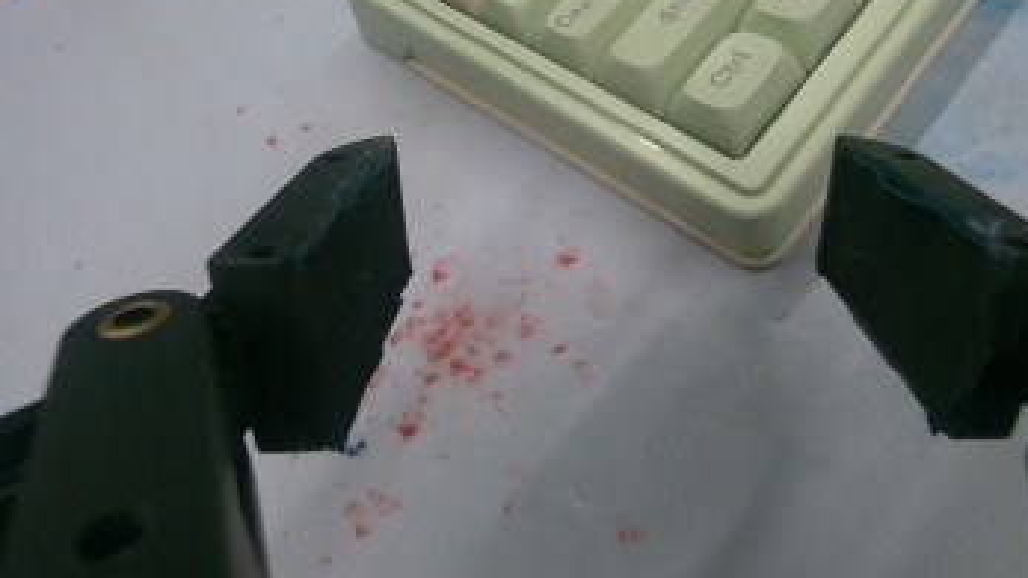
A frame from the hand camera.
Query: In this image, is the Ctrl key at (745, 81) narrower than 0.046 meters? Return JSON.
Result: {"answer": true}
